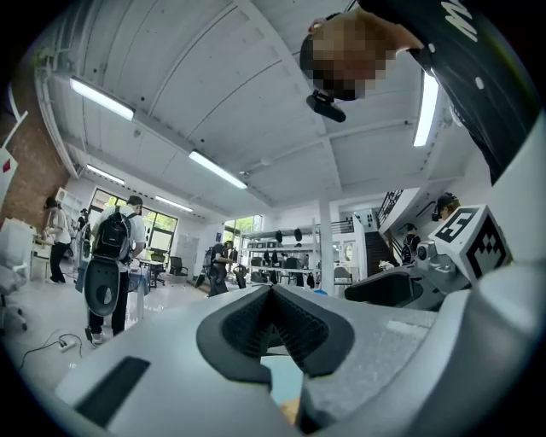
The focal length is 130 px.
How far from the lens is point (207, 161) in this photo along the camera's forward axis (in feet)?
5.824

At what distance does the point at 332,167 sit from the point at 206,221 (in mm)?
5227

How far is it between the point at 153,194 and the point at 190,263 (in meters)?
2.881

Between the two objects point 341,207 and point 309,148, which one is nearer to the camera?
point 309,148

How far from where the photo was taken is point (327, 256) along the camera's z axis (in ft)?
8.435

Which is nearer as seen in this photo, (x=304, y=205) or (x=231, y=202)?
(x=304, y=205)

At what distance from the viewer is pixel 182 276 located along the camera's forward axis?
4.047 meters

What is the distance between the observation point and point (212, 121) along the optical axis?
58.26 inches

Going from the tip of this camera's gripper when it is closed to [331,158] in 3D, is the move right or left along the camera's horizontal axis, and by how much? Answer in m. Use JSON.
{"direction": "right", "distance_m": 0.923}

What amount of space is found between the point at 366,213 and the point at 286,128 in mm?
9454

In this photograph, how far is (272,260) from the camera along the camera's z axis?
2629mm

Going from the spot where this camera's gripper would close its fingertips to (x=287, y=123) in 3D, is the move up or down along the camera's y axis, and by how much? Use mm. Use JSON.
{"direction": "up", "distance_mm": 1381}

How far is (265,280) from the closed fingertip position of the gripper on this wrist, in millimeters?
3221

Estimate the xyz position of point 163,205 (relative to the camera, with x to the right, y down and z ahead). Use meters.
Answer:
(-4.327, -0.592, 4.202)

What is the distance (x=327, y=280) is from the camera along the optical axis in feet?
7.938

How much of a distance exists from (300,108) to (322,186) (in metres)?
1.884

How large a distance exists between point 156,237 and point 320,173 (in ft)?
19.112

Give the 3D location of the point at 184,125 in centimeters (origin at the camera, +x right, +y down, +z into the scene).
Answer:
(-133.0, -144.1, 146.3)

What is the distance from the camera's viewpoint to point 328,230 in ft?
8.953

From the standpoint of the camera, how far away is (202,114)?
135.8 centimetres

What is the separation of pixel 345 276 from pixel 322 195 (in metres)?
2.036

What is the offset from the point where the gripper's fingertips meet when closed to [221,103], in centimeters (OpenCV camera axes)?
(-66.1, -153.7, 113.6)

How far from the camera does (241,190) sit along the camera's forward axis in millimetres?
3253

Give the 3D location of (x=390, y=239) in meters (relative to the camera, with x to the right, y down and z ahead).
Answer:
(5.636, 0.924, 4.912)

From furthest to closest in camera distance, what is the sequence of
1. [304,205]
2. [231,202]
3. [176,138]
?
1. [231,202]
2. [304,205]
3. [176,138]

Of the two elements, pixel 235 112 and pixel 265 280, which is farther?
pixel 265 280

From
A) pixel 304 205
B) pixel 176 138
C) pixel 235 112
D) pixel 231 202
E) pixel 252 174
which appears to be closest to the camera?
pixel 235 112
